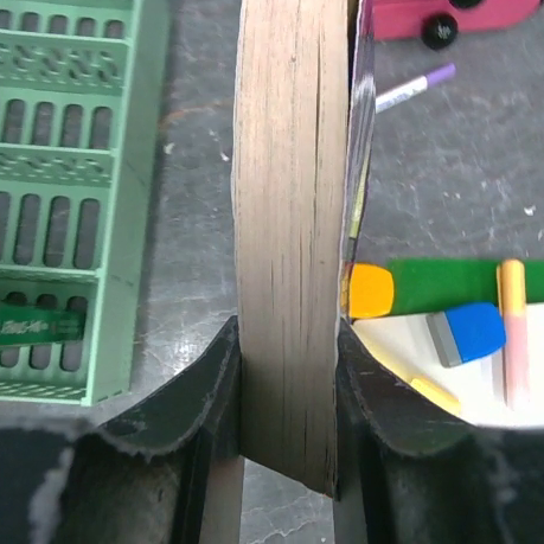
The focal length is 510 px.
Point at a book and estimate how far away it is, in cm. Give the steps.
Position in the image: (304, 112)
Edges: (235, 232), (347, 234)
Span in the image = sqrt((347 - 235)^2 + (234 - 232)^2) = 112 px
Real span ≈ 2.5 cm
Depth = focal length * real span / span in the image = 510 * 2.5 / 112 = 11.4 cm
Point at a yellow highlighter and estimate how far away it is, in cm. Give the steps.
Position in the image: (512, 268)
Edges: (510, 260), (516, 408)
Span in the image = sqrt((516 - 510)^2 + (408 - 260)^2) = 148 px
Real span ≈ 11.4 cm
Depth = focal length * real span / span in the image = 510 * 11.4 / 148 = 39.3 cm
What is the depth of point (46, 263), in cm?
40.9
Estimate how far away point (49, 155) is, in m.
0.347
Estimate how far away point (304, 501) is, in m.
0.396
